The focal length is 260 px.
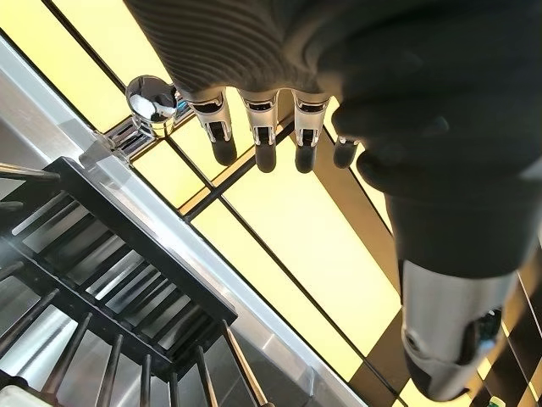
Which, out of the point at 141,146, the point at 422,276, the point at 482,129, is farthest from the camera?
the point at 141,146

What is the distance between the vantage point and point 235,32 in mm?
64

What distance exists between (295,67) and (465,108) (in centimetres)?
4.2

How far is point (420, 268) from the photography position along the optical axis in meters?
0.071

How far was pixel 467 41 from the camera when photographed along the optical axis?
0.045 meters

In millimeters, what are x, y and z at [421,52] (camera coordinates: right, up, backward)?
(26, 30, -48)

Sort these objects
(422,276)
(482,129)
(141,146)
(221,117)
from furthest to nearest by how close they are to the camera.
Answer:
1. (141,146)
2. (221,117)
3. (422,276)
4. (482,129)

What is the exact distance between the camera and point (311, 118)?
5.79 inches

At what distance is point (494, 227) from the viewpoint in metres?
0.057

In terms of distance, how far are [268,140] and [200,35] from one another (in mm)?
104

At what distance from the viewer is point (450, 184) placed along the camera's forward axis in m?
0.056

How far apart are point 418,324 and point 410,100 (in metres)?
0.063

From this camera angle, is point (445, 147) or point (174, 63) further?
point (174, 63)

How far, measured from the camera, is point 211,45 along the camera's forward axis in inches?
2.69

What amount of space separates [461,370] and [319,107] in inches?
4.75

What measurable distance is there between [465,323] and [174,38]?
0.107 metres

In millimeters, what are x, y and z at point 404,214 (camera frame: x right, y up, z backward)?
(32, 1, -67)

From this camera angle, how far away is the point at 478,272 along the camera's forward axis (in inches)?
2.47

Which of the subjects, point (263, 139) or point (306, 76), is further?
point (263, 139)

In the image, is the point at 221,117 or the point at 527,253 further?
the point at 221,117

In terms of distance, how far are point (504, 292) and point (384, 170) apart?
0.042m

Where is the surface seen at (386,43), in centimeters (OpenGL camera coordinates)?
(2.1, 3.3, -5.0)

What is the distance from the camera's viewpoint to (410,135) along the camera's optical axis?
0.056m
